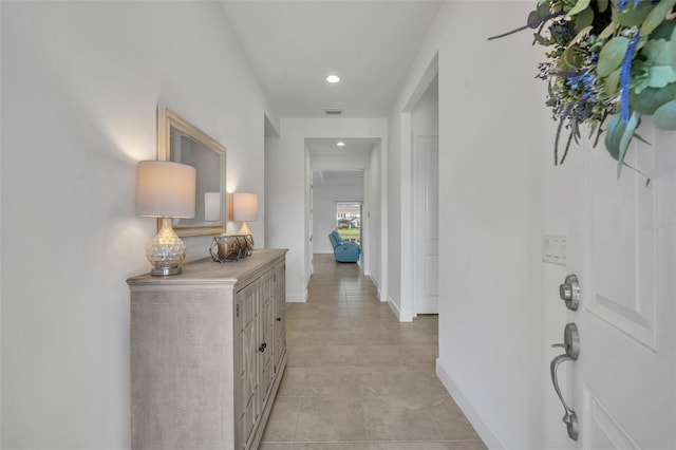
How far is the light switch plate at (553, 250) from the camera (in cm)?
119.0
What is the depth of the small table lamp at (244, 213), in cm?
268.9
